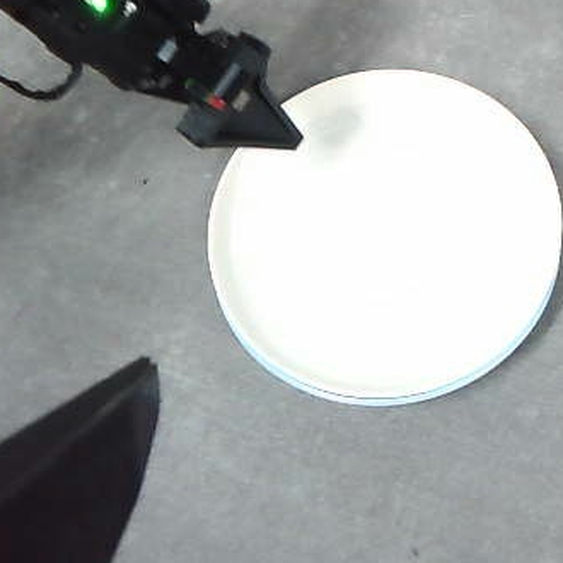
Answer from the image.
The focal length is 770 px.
[INFO] vertical error from the gripper's centerline to the blue plate at column 333, row 389, wrist view: down: 0.168 metres
[INFO] the white plate at column 391, row 232 lateral displacement from the fingertips: right: 0.008 metres
[INFO] lateral move to align with the blue plate at column 333, row 389: left: 0.024 metres
[INFO] the blue plate at column 333, row 389 z distance from camera: 0.402 metres
